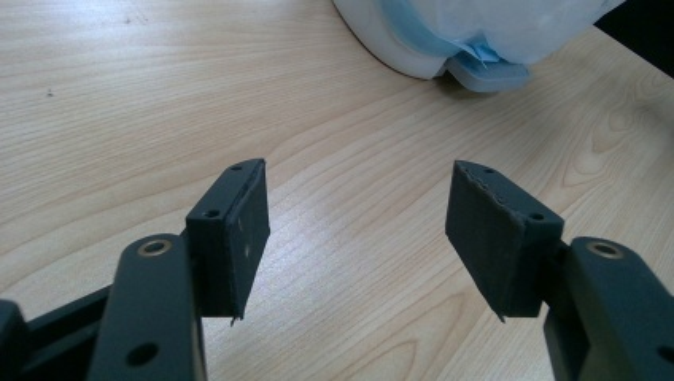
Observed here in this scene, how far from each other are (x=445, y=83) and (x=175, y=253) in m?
0.27

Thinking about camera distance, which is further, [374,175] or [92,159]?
[374,175]

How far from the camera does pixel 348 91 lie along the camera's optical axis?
248 mm

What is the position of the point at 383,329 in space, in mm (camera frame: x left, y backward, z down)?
(-22, -156, 64)

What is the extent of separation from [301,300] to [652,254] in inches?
9.83

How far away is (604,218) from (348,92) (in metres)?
0.21

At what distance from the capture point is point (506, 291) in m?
0.08

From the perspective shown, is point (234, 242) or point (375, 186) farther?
point (375, 186)

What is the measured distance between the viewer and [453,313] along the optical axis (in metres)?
0.17

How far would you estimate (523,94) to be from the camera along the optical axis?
1.042 feet

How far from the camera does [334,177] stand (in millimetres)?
199

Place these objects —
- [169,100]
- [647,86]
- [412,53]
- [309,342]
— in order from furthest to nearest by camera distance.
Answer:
[647,86] > [412,53] > [169,100] > [309,342]

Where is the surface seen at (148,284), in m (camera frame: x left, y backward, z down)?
(0.034, -0.063, 0.018)

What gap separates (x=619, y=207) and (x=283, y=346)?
0.884ft

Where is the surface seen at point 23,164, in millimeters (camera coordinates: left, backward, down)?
(141, -154, -11)

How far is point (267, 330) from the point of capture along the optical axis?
5.63 inches

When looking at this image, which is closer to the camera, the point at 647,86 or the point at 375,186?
the point at 375,186

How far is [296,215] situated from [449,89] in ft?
0.60

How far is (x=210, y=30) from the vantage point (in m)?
0.24

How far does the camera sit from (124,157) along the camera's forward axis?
0.555 ft

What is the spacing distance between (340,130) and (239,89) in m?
0.07

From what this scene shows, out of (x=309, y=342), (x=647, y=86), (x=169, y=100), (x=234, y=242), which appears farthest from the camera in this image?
(x=647, y=86)

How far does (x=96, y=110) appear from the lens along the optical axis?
0.18m
